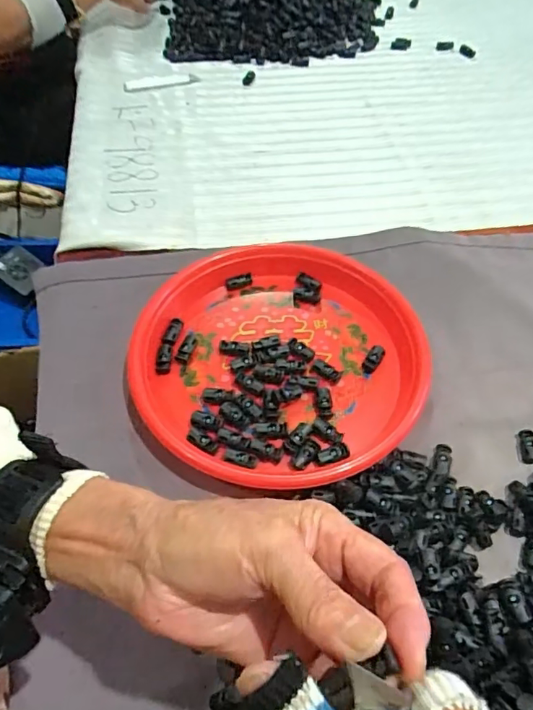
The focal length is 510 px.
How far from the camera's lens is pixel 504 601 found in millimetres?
324

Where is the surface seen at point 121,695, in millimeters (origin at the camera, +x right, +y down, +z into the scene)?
(-91, 216, 318)

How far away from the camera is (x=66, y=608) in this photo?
1.126 feet

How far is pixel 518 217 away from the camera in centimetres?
60.2

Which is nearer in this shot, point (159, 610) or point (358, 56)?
point (159, 610)

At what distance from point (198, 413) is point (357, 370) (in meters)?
0.150

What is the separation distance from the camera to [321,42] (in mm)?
842

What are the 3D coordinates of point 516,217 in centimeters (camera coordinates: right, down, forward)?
(30.0, -16.5, 60.2)

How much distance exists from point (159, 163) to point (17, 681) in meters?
0.561

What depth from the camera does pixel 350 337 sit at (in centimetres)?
48.4

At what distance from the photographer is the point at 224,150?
2.225 ft

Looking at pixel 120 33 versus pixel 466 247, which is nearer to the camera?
pixel 466 247

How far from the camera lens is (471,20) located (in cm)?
90.6

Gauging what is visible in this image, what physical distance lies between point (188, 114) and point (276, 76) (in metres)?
0.173

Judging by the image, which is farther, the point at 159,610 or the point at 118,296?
the point at 118,296

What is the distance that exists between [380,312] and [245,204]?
0.235 m

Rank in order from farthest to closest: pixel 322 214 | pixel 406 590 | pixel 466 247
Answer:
pixel 322 214 > pixel 466 247 > pixel 406 590

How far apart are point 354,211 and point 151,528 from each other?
0.486m

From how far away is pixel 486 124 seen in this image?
0.715 meters

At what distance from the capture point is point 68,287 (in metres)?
0.521

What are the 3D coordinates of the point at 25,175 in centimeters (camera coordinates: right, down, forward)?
(-46.3, -34.5, 99.8)

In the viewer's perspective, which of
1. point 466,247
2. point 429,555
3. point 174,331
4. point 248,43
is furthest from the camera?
point 248,43

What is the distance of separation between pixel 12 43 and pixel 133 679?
86.4 centimetres
